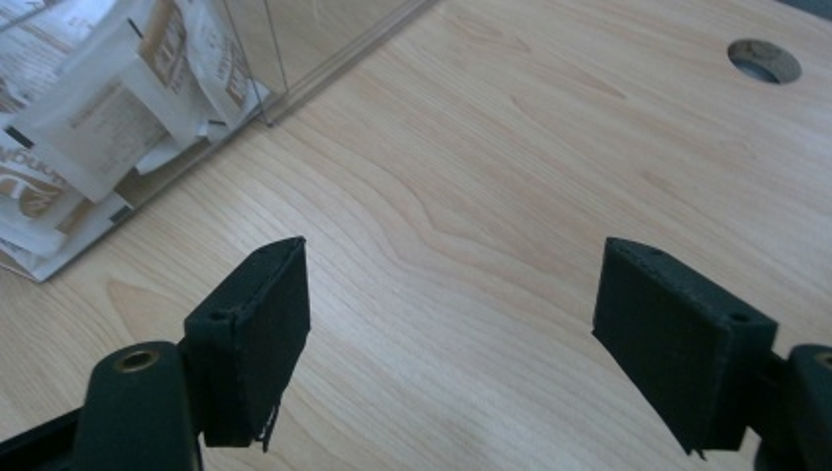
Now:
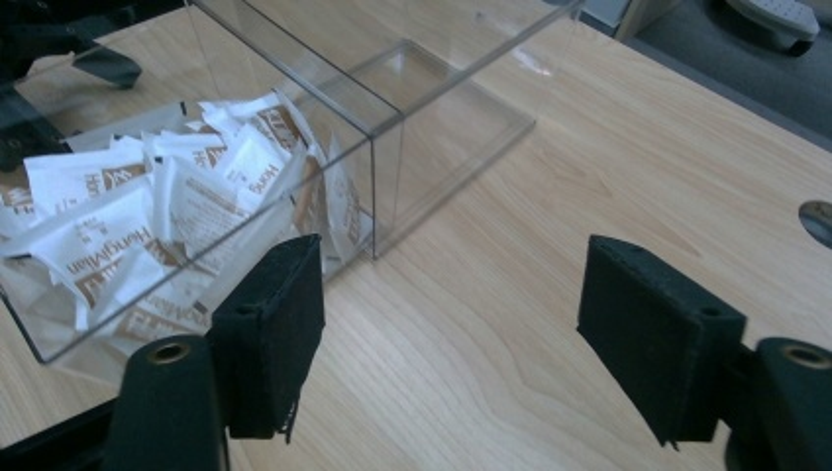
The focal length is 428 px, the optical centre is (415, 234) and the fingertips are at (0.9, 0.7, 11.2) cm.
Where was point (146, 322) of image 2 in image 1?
out of view
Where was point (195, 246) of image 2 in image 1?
[22, 86]
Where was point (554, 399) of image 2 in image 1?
[467, 239]
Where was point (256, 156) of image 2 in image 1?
[102, 2]
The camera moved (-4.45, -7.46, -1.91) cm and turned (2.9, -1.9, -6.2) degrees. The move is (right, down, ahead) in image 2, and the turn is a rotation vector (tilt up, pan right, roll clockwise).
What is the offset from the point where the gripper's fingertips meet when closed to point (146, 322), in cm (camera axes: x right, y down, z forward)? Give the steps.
Match in image 1: out of view, so can't triangulate
Depth by eye: about 16.2 cm
Right of the camera = (x - centre x) * depth / focal length = (146 - 415) * 16.2 / 428 = -10.2 cm
Down from the camera = (y - centre y) * depth / focal length = (322 - 234) * 16.2 / 428 = 3.3 cm
Offset = (right, down, depth) - fingertips = (-10.2, 3.3, 16.2) - (0.9, 0.7, 11.2) = (-11.1, 2.6, 5.0) cm
Is that point where the fingertips would close? no
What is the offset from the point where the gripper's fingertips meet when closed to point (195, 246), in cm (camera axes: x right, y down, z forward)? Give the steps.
Match in image 1: (22, 86)
Lens distortion: small
With the camera's turn undone = (22, 86) rotated by (-2.9, 1.9, 6.2) degrees = (70, 75)
Parallax in y = 75 - 246 = -171 px
Pixels from centre = 75 - 234 = -159 px
Depth = (focal length * move down - pixels from centre * move ahead) / parallax = (428 * (-7.46) - (-159) * (-1.91)) / (-171) = (-3192.88 - 303.69) / (-171) = -3496.57 / (-171) = 20.4 cm
Right of the camera = (x - centre x) * depth / focal length = (195 - 415) * 20.4 / 428 = -10.5 cm
Down from the camera = (y - centre y) * depth / focal length = (246 - 234) * 20.4 / 428 = 0.6 cm
Offset = (right, down, depth) - fingertips = (-10.5, 0.6, 20.4) - (0.9, 0.7, 11.2) = (-11.4, -0.1, 9.2) cm
Is that point where the fingertips would close? no
